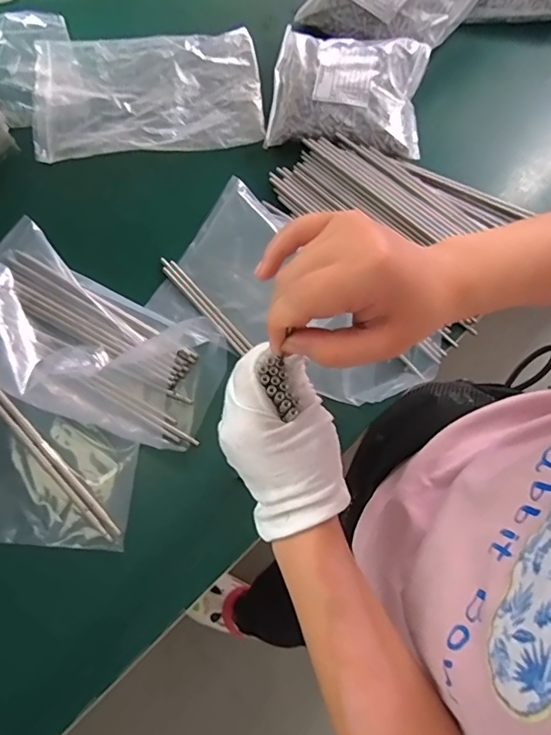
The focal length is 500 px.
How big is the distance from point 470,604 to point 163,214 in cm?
52.8

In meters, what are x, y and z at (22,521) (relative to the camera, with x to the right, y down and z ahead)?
(-0.252, 0.153, 0.496)

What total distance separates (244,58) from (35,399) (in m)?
0.52

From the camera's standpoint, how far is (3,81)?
2.091ft

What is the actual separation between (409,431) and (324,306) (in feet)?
0.93

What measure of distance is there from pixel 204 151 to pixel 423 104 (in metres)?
0.33

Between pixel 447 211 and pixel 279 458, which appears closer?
pixel 279 458

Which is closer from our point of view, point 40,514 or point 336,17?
point 40,514

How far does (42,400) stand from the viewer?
50.4 cm

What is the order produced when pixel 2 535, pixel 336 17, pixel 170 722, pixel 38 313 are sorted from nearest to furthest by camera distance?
pixel 2 535
pixel 38 313
pixel 336 17
pixel 170 722

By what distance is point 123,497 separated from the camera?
1.662ft

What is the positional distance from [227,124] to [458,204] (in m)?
0.31

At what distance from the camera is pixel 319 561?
29.6 centimetres

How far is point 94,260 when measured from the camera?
653 millimetres

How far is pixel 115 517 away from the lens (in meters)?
0.50

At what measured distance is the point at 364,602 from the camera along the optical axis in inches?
11.60

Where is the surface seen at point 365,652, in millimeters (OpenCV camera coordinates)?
(50, 159, 281)

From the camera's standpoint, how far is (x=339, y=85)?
0.63 m

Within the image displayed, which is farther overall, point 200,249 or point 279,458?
point 200,249

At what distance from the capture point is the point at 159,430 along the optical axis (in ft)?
1.73

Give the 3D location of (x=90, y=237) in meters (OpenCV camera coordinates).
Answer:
(-0.242, -0.170, 0.653)

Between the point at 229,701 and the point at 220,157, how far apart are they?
1066 mm

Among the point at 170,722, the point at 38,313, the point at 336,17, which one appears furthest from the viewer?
the point at 170,722
